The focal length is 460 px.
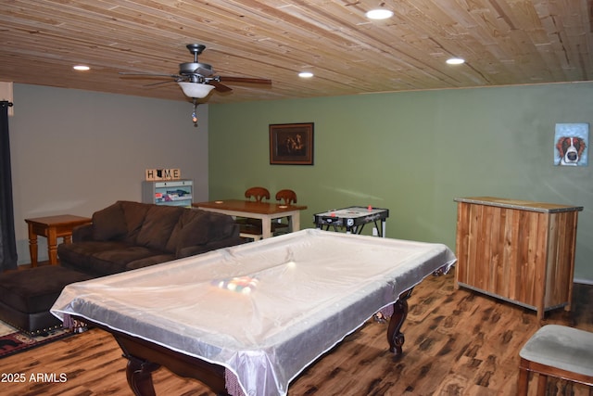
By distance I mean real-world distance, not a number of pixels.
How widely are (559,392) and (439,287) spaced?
2.21m

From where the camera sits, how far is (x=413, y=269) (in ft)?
9.25

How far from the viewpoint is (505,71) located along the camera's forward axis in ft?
14.5

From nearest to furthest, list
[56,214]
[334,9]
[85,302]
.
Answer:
[85,302] → [334,9] → [56,214]

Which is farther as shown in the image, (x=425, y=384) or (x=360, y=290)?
(x=425, y=384)

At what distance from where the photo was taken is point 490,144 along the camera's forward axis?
5.50m

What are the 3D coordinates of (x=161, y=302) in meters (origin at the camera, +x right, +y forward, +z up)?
(-0.63, 2.14, -0.49)

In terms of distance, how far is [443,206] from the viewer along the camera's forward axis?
5.88m

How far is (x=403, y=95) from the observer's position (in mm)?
6035

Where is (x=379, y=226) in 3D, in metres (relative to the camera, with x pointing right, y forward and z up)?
(1.15, 6.30, -0.40)

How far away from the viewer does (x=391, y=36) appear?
310 cm

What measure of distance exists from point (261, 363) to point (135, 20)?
2223 mm

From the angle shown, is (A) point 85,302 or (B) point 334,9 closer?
(A) point 85,302

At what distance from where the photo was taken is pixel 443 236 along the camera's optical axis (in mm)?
5914

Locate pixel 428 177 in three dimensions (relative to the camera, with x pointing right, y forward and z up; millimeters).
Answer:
(1726, 5957, 266)

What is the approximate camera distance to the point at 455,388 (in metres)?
2.90

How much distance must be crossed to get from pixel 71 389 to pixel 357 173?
4.61 meters

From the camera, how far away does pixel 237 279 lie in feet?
8.23

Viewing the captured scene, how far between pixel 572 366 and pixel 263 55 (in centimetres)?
298

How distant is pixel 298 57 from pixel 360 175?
298 centimetres

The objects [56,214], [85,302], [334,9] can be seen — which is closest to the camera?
[85,302]

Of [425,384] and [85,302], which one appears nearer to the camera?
[85,302]

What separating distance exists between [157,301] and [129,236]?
10.6ft
